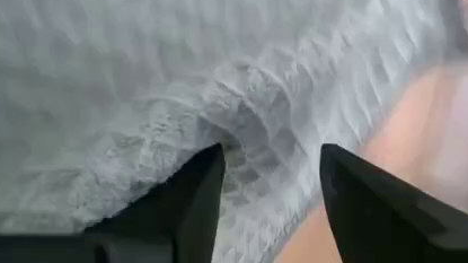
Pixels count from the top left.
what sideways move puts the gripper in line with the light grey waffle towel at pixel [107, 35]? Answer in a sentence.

To be in line with the light grey waffle towel at pixel [107, 35], the fingertips should slide 35 millimeters to the left.

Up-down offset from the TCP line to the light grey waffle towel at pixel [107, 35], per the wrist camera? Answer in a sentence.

From the hand camera's perspective, the light grey waffle towel at pixel [107, 35] is offset from the gripper centerline by 43 millimeters up.

